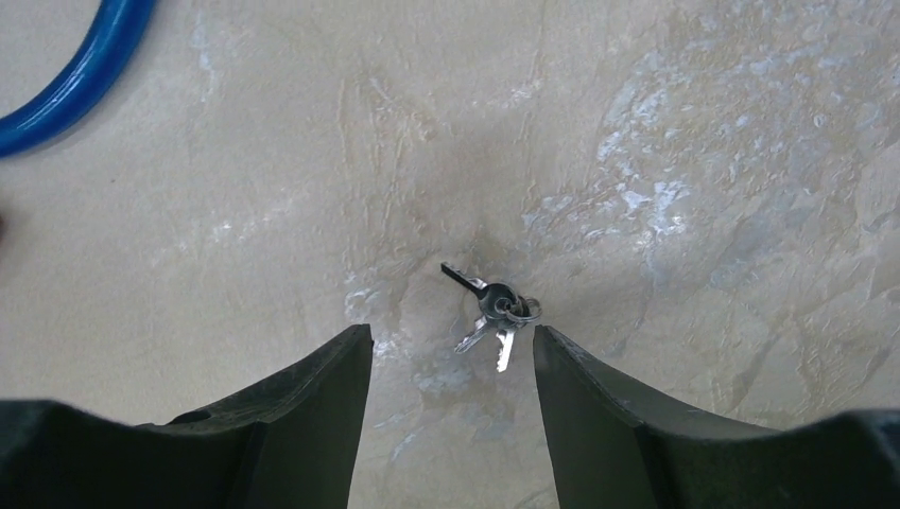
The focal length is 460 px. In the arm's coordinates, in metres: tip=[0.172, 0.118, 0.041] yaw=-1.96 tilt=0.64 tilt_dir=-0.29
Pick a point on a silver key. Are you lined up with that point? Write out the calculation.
Silver key: at (511, 310)
Where the gripper would land if lowered vertically: (459, 314)
Offset right in the image ≈ 0.019 m
Offset up in the image ≈ 0.003 m
Image right, in the arm's axes = (cos(yaw), sin(yaw)) = (cos(-1.96), sin(-1.96)) = (-0.379, -0.925)
Image up, in the arm's axes = (-sin(yaw), cos(yaw)) = (0.925, -0.379)
Move = offset right × image right + offset up × image up = 0.019 × (-0.379, -0.925) + 0.003 × (0.925, -0.379) = (-0.004, -0.019) m
Goal = tip + move = (0.172, 0.118) + (-0.004, -0.019) = (0.168, 0.099) m
Length of the move = √((-0.004)² + (-0.019)²) = 0.019 m
Lined up (within 0.02 m)? 0.019 < 0.02, so yes
